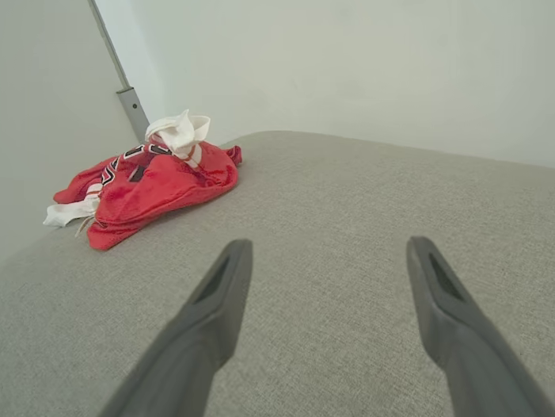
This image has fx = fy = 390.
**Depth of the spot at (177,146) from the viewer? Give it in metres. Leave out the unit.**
0.405

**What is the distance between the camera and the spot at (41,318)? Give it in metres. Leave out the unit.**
0.353

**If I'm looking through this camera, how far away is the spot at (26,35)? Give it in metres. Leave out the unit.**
0.963

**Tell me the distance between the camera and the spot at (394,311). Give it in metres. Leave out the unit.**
0.223

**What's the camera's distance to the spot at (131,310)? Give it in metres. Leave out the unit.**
0.312

